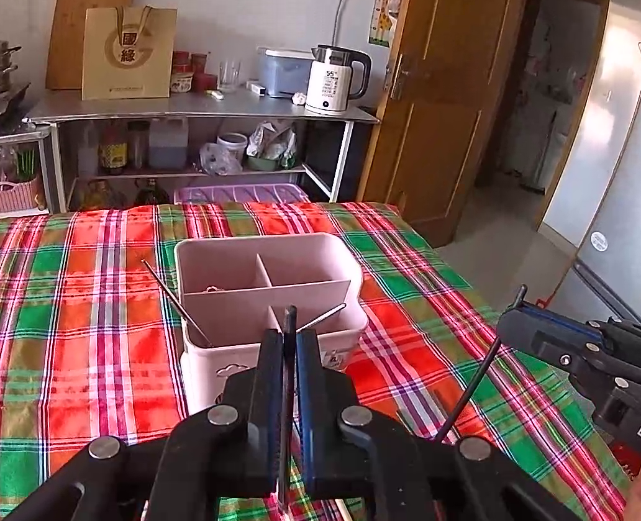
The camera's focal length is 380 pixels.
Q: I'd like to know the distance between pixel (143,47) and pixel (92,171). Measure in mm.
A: Just about 534 mm.
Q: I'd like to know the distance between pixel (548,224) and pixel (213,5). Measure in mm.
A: Just about 2750 mm.
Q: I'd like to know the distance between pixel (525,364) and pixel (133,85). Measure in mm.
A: Just about 1303 mm.
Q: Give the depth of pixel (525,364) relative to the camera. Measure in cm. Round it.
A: It's roughly 45 cm from the lens.
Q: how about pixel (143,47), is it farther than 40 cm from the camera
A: Yes.
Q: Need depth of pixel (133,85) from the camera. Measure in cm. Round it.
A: Estimated at 106 cm.
